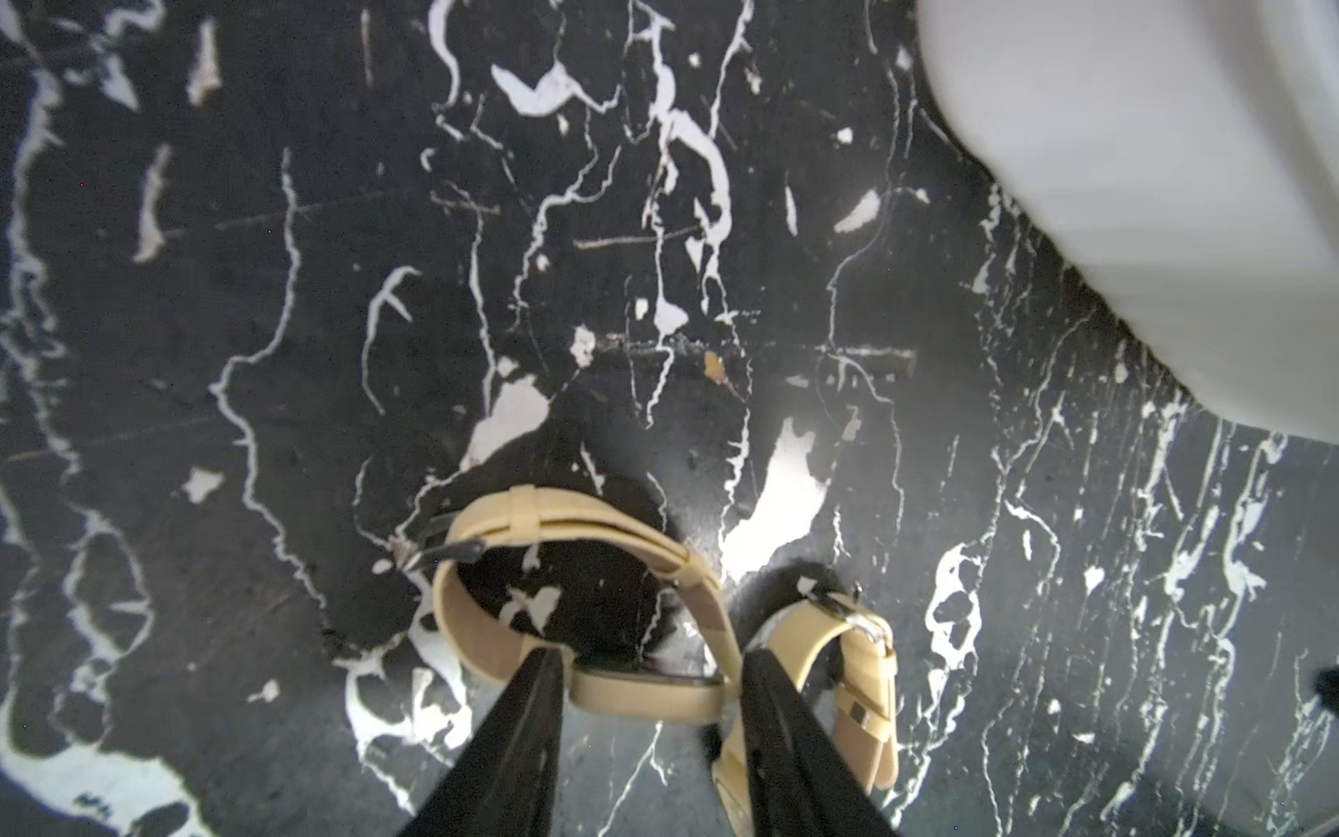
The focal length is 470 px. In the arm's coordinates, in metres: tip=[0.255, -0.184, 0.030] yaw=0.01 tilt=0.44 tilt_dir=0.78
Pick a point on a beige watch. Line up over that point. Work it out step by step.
Beige watch: pixel (825, 617)
Where the gripper would land: (628, 611)
Error right in the picture ~ 0.051 m
Error up in the picture ~ -0.006 m
Picture right, in the arm's axes = (cos(yaw), sin(yaw)) = (cos(0.01), sin(0.01)) = (1.000, 0.010)
Picture up, in the arm's axes = (-sin(yaw), cos(yaw)) = (-0.010, 1.000)
Move = error right * picture right + error up * picture up = 0.051 * (1.000, 0.010) + (-0.006) * (-0.010, 1.000) = (0.051, -0.005) m
New position = tip + move = (0.255, -0.184) + (0.051, -0.005) = (0.306, -0.189) m
Length of the move = sqrt(0.051**2 + (-0.005)**2) = 0.051 m
Lined up before moving (within 0.02 m)? 0.051 >= 0.02, so no
